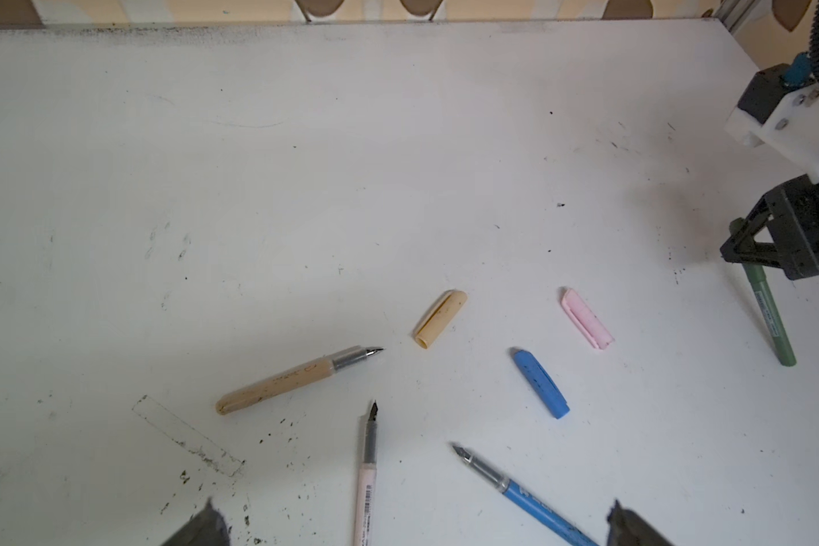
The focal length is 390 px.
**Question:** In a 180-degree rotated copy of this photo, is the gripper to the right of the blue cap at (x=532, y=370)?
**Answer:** yes

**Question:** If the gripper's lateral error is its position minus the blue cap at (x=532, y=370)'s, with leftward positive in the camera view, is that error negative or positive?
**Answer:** positive

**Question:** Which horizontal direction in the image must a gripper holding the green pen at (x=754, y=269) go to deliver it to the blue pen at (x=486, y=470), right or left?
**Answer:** left

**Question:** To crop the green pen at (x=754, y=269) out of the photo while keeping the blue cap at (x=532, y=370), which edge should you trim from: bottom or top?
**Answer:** top

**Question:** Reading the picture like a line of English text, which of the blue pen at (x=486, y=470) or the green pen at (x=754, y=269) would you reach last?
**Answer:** the green pen

